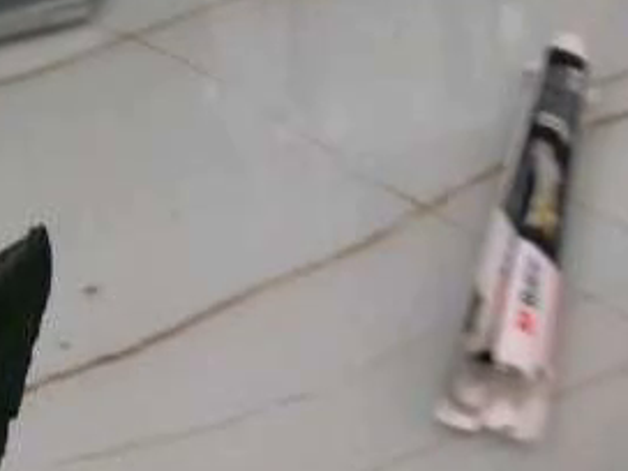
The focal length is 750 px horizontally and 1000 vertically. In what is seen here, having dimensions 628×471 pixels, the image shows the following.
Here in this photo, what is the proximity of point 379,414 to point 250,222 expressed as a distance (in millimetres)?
130

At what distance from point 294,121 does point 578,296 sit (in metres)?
0.196

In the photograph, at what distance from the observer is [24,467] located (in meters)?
0.316

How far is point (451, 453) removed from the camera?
0.914 feet

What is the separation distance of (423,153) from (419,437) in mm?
150

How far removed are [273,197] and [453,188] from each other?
0.316 ft

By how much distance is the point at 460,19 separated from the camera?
49.3 centimetres

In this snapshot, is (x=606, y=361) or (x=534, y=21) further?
(x=534, y=21)

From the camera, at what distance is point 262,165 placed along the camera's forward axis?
42.9 cm

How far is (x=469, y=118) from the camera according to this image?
417 millimetres

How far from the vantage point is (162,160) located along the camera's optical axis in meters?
0.453

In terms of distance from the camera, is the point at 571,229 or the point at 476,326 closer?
the point at 476,326

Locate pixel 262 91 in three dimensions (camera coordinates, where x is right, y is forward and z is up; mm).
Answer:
(-34, 485, 70)

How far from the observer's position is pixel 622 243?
331 millimetres

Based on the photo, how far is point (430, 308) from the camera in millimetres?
330

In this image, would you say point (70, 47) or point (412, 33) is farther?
point (70, 47)

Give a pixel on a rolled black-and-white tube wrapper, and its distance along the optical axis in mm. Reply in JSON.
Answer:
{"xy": [529, 227], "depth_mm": 313}

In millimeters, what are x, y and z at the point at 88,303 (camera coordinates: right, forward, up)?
(-115, 379, -26)
